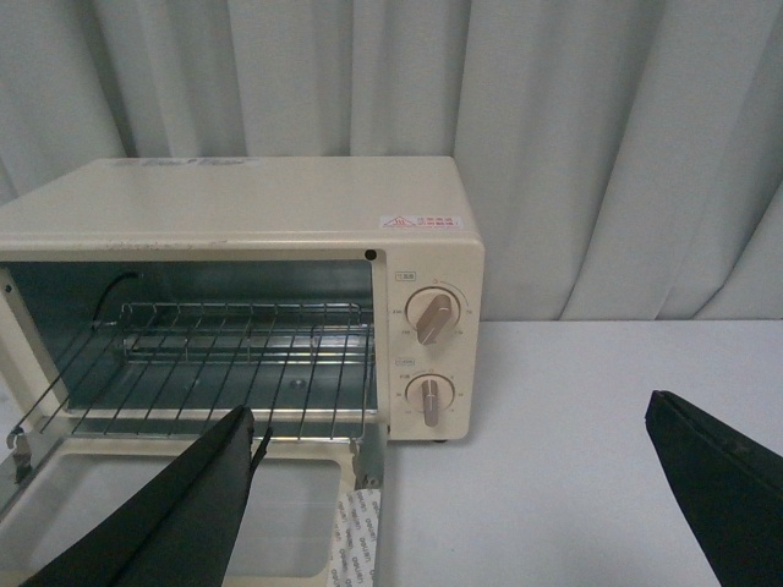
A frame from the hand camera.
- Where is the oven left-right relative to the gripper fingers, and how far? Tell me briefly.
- 102mm to the left, roughly.
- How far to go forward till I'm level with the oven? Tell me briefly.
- 365mm.
